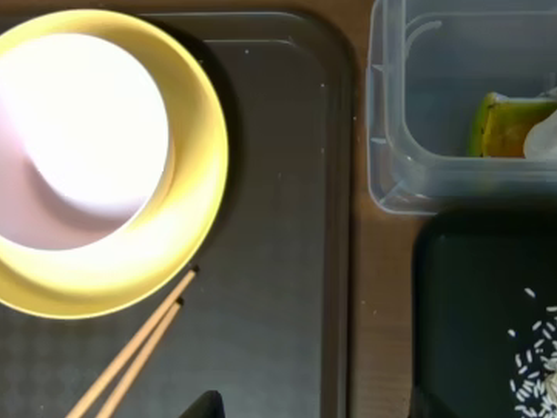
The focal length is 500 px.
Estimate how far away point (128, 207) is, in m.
0.307
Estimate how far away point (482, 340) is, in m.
0.289
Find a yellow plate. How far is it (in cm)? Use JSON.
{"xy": [81, 283], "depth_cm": 30.6}
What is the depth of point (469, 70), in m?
0.303
